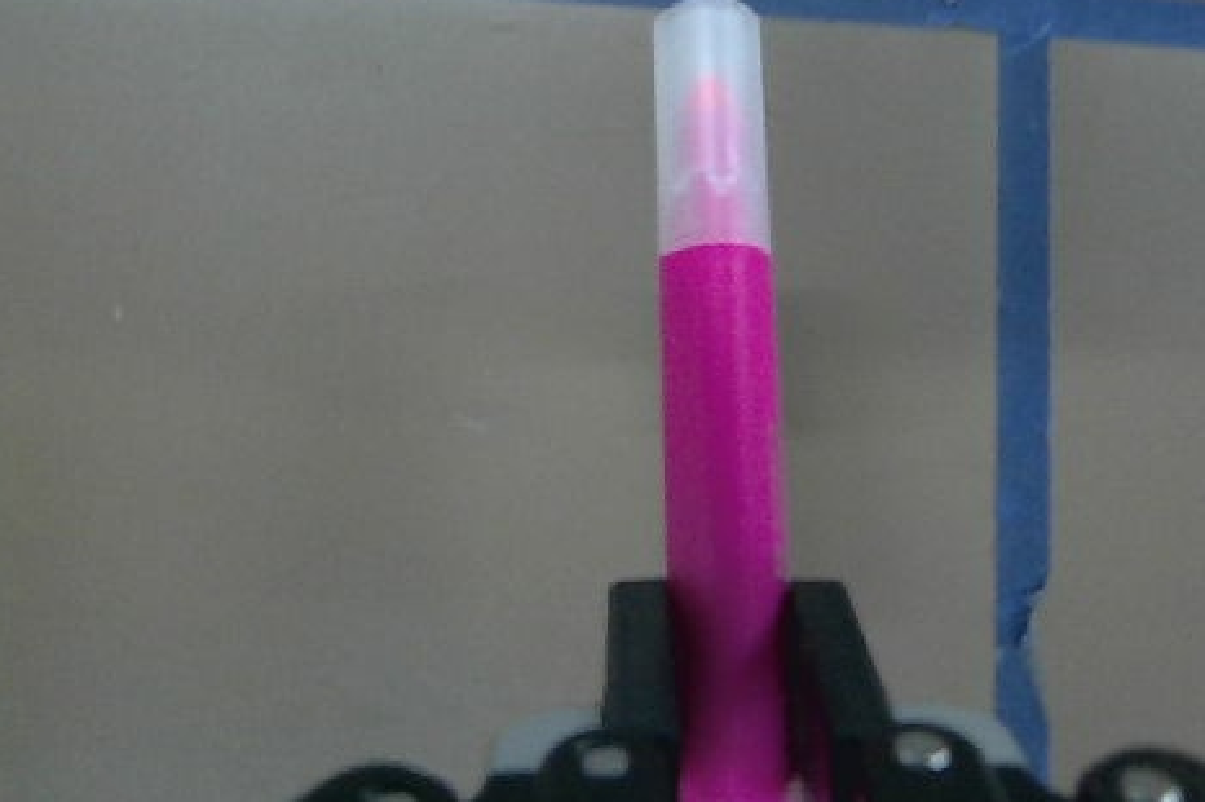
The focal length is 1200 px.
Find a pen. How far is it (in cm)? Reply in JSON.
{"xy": [722, 461], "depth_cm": 15.2}
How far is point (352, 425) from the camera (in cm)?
20.9
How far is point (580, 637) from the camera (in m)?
0.204
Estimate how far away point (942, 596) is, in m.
0.208
